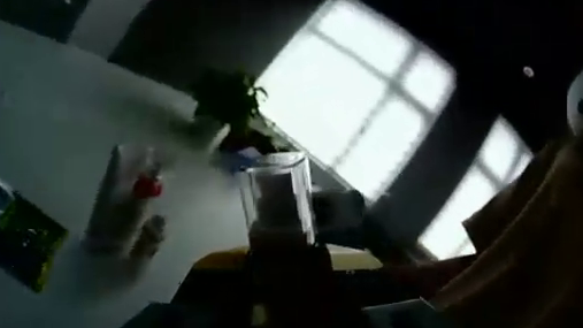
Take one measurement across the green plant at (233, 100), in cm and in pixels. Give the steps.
Real span ≈ 32.1 cm
Edge pixels: (194, 84), (259, 111)
Span in pixels = √((259 − 194)² + (111 − 84)²) = 70 px
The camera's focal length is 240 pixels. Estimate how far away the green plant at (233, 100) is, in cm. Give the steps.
Depth = focal length × real span ÷ span in pixels = 240 × 32.1 ÷ 70 = 110.1 cm
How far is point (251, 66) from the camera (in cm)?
250.9
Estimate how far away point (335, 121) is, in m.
2.296
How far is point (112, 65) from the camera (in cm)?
95.8
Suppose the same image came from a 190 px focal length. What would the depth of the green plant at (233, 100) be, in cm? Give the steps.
Depth = focal length × real span ÷ span in pixels = 190 × 32.1 ÷ 70 = 87.1 cm
